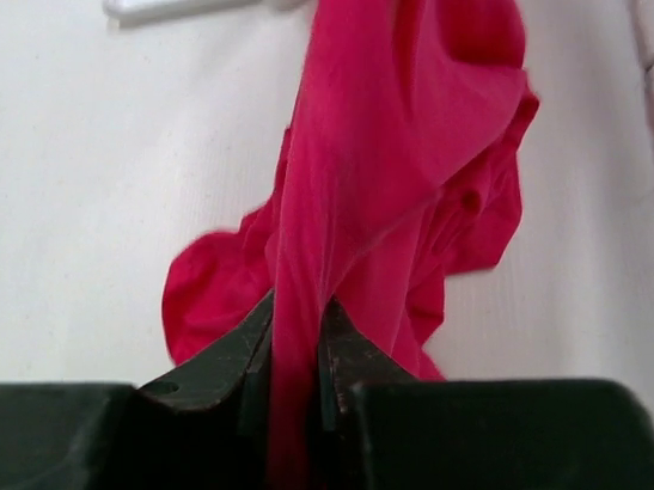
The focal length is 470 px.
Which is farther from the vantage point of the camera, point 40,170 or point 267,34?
point 40,170

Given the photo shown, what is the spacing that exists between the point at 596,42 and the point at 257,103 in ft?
0.844

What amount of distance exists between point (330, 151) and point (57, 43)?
50.5 cm

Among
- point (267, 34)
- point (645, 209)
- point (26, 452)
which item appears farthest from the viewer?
point (267, 34)

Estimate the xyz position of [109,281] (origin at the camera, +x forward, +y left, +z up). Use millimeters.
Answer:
(395, 186, -31)

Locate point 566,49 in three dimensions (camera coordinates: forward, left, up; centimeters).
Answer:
(33.4, -17.0, 13.9)

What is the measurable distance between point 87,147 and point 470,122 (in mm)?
379

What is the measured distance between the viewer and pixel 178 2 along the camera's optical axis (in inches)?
17.13

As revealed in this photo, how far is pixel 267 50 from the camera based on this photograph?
408 millimetres

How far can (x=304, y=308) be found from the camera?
10.1cm

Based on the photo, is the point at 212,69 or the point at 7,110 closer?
the point at 212,69

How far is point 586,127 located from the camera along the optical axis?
31.8cm

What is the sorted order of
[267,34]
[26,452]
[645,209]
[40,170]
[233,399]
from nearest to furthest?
[26,452] < [233,399] < [645,209] < [267,34] < [40,170]

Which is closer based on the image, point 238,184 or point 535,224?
point 535,224

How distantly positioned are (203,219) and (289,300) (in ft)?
0.984

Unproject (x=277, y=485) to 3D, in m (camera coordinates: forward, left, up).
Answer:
(0.092, 0.010, -0.048)

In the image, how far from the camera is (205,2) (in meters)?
0.433

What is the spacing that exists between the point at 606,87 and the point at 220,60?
309mm

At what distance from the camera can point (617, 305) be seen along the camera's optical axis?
0.939 feet

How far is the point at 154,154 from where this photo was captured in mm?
415

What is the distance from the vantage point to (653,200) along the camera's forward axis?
29.5cm

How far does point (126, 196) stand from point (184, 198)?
61 mm

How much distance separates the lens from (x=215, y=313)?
347 mm
